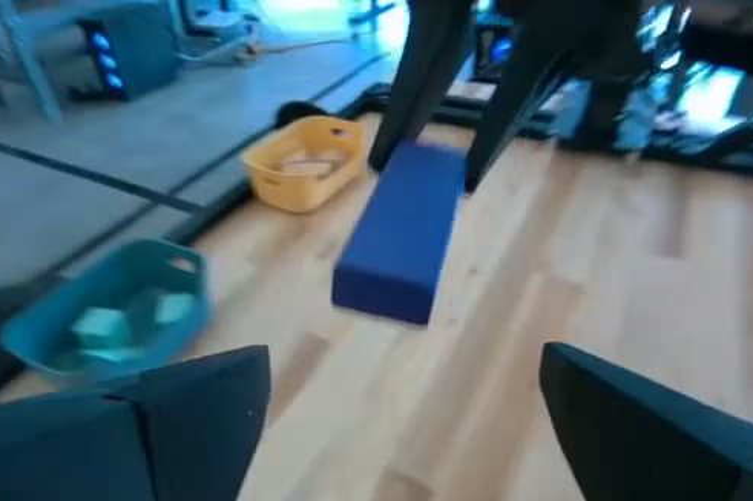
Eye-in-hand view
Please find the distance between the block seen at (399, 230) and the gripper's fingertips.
3.2 cm
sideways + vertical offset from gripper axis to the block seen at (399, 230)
0.1 cm left, then 2.6 cm up
